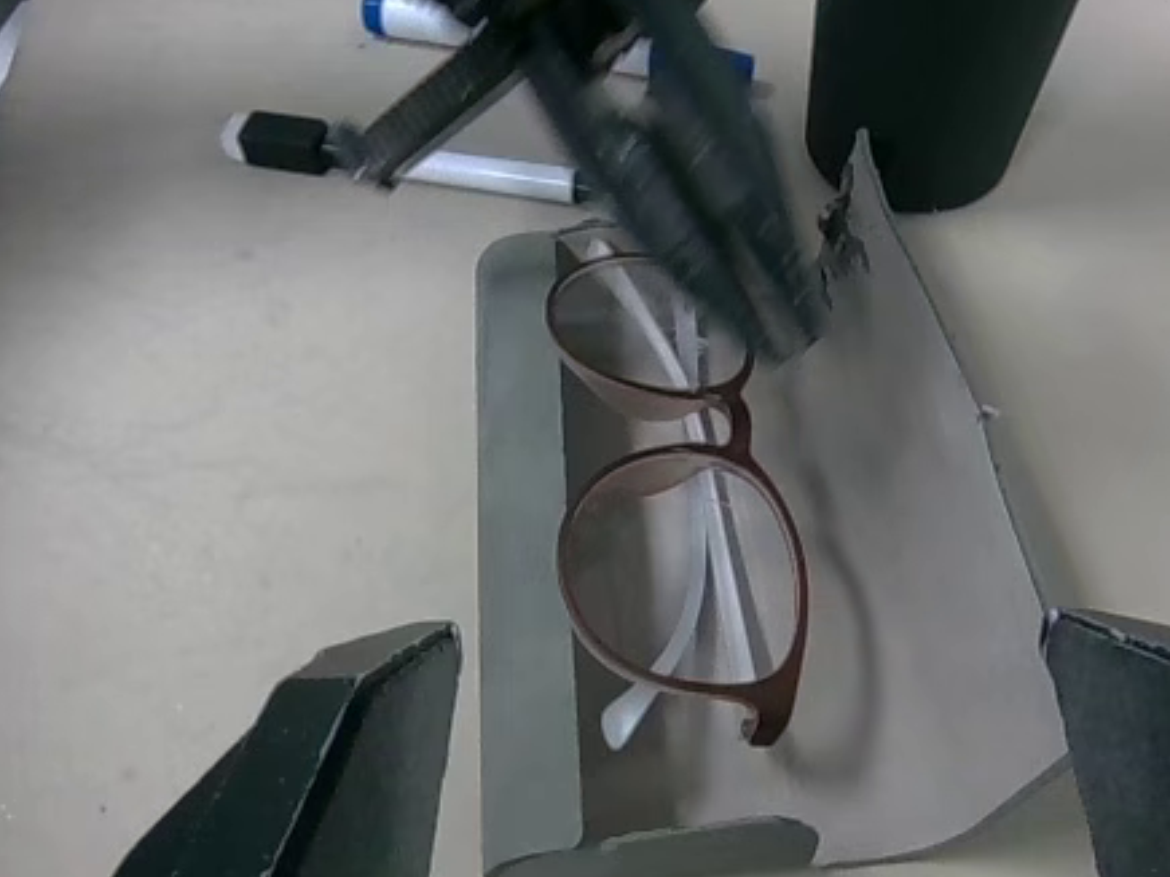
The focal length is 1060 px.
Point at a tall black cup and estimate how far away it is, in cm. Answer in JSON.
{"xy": [951, 33], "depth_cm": 23.6}
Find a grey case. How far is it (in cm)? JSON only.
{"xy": [857, 623], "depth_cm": 21.2}
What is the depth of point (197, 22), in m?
0.341
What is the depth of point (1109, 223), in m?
0.276
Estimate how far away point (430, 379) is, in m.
0.253
